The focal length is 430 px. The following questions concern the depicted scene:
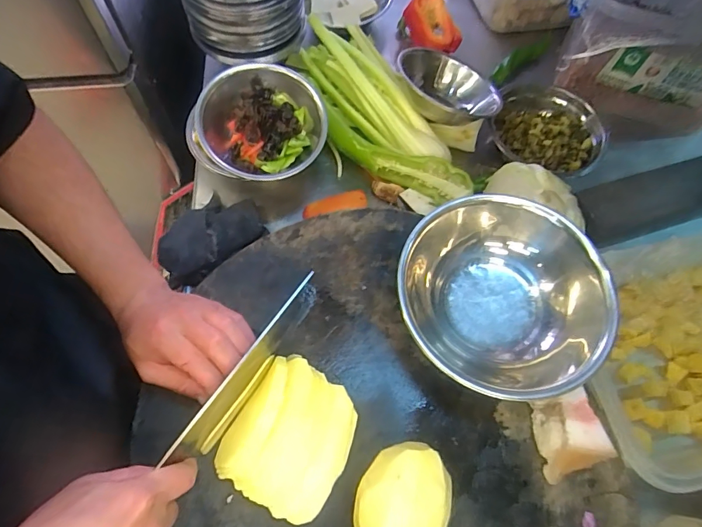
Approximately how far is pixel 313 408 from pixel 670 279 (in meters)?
0.442

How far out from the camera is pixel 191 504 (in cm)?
36.2

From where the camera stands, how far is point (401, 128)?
57.6 centimetres

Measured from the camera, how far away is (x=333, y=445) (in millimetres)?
367

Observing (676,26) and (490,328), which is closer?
(490,328)

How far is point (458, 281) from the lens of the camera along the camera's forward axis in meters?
0.436

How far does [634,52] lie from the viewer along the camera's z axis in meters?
0.584

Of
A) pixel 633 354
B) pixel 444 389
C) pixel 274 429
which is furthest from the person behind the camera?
pixel 633 354

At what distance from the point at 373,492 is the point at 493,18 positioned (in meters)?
0.795

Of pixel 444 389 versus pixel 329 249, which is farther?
pixel 329 249

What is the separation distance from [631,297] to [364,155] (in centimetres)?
37.5

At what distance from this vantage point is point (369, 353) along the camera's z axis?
41.9 centimetres

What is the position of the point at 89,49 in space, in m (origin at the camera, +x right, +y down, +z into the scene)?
(-0.329, -0.269, 0.540)

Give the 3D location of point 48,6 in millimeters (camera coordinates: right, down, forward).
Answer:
(-341, -289, 483)

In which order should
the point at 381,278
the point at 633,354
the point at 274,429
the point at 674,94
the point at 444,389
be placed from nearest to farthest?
the point at 274,429
the point at 444,389
the point at 381,278
the point at 633,354
the point at 674,94

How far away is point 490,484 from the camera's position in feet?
1.232

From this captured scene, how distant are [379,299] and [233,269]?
15.8 centimetres

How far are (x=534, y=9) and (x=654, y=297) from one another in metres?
0.518

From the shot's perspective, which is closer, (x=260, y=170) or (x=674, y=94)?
(x=260, y=170)

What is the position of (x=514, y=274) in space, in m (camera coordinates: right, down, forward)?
(0.164, 0.011, 0.432)

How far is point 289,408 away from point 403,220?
9.12 inches

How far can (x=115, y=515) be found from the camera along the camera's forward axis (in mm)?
254

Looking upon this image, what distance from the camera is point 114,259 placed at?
14.98 inches
